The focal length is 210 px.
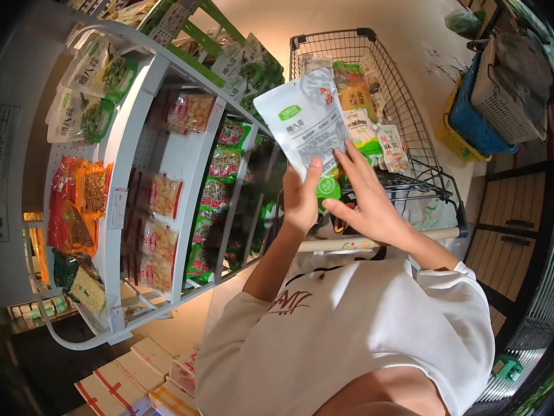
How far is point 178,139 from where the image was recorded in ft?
2.219

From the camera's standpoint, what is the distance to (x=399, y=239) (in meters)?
0.273

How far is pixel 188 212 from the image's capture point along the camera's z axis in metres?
0.661

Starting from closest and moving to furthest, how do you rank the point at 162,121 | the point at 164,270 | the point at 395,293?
the point at 395,293, the point at 162,121, the point at 164,270

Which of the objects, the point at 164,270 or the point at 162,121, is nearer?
the point at 162,121

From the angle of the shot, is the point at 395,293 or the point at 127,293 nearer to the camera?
the point at 395,293

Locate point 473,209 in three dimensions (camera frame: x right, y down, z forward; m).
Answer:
(1.412, -0.003, 1.032)

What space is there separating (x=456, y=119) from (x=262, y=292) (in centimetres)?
130.7

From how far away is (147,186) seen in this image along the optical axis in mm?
655

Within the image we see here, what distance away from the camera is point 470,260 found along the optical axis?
3.220 ft

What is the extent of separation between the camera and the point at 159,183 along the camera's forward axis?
654mm

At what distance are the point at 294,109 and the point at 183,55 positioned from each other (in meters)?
0.485

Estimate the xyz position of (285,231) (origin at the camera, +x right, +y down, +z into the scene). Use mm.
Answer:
(13, 35, 319)

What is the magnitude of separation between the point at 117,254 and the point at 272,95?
49.5cm

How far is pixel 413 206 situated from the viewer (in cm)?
120.7

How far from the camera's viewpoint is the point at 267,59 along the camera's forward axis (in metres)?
0.758

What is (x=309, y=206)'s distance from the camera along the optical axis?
29.5 cm

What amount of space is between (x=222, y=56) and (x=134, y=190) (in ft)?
1.886

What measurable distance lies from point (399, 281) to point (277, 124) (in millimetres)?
276

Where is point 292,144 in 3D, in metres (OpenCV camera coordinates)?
(0.021, -0.086, 0.277)

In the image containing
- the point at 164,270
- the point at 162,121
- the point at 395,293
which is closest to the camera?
the point at 395,293

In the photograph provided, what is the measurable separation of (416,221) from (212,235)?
121.5cm

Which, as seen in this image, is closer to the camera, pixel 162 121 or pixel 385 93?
pixel 162 121
